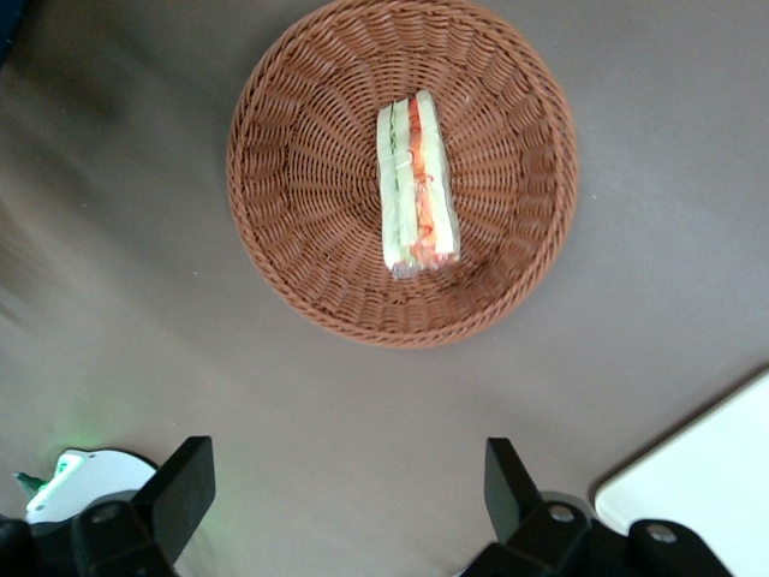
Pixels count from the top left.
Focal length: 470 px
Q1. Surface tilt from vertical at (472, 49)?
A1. 31 deg

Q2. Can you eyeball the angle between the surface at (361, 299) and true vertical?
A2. 31 deg

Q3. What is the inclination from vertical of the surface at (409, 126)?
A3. 39 deg

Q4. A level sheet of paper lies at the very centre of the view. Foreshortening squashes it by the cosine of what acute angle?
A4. 22 deg

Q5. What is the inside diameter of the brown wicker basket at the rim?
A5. 10.7 inches

